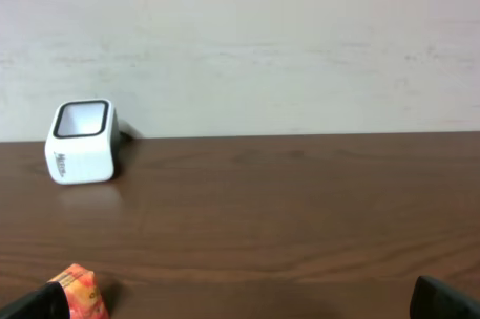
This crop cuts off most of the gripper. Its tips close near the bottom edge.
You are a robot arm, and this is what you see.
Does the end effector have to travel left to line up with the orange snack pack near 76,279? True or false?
true

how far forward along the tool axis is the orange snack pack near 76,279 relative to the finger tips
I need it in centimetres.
12.5 cm

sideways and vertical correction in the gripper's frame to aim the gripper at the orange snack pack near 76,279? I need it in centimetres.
11.6 cm left, then 9.3 cm down

